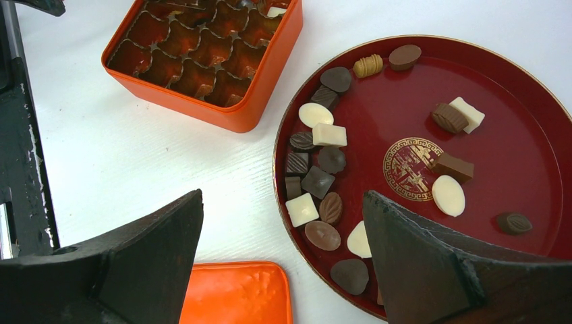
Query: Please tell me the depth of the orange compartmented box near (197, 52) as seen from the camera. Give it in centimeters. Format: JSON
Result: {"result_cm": 33.8}
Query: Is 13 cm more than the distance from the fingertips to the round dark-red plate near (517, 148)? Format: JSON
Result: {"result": false}
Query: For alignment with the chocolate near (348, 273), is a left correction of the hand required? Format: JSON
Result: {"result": false}
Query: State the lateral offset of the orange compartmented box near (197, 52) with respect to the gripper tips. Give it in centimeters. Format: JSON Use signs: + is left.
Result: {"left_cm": 10.0}
